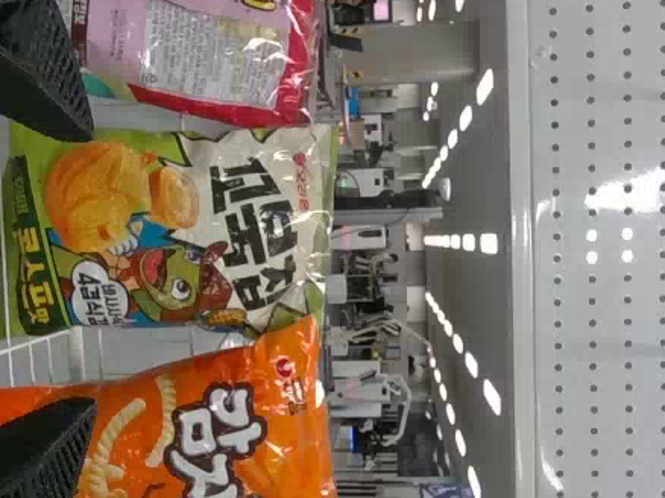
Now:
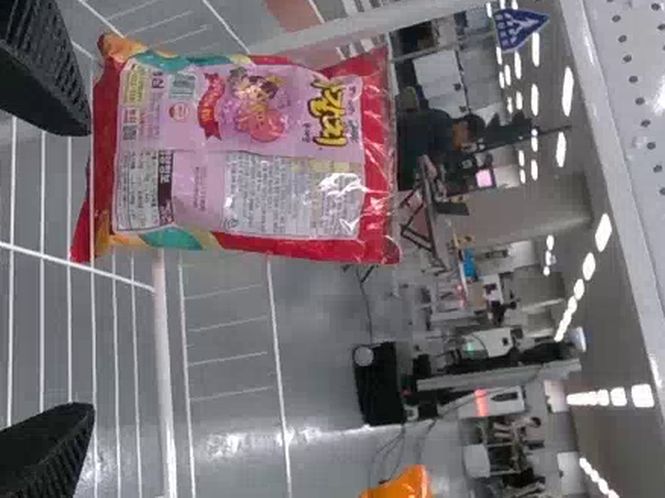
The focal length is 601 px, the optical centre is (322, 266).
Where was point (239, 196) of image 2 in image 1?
[159, 50]
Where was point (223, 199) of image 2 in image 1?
[143, 52]
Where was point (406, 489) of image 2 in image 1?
[298, 336]
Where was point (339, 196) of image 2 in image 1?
[261, 64]
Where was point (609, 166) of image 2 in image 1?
[511, 72]
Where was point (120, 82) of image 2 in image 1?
out of view
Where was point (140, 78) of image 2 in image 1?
out of view
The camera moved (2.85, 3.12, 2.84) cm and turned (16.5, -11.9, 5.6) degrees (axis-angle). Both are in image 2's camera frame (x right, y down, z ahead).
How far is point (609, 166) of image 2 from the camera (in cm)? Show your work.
Match in image 1: (511, 72)
Lens distortion: small
Without the rotation = (511, 72) rotated by (-16.5, 11.9, -5.6) degrees = (632, 219)
Disparity in y = 219 - 166 = 53 px
Pixels from centre = 219 - 266 = -47 px
Depth = (focal length * move down - pixels from centre * move ahead) / disparity = (601 * 3.12 - (-47) * 2.84) / 53 = (1875.12 - (-133.48)) / 53 = 2008.6 / 53 = 37.9 cm
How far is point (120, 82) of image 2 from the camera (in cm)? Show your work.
Match in image 1: out of view, so can't triangulate
Depth ~ 42.5 cm
